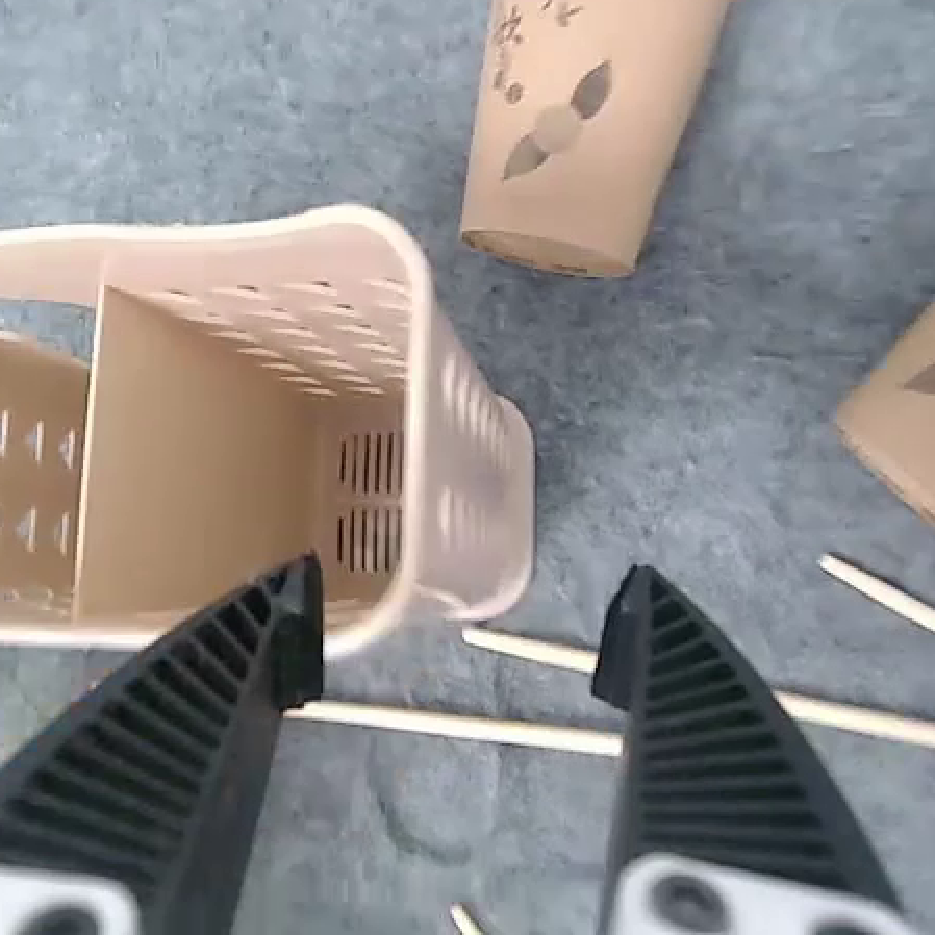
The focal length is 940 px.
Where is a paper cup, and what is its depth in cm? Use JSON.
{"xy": [604, 30], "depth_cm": 26.1}
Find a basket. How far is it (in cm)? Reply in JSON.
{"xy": [113, 534], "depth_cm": 21.7}
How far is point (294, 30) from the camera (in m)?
0.36
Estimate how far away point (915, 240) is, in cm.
27.8
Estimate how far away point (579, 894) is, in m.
0.29
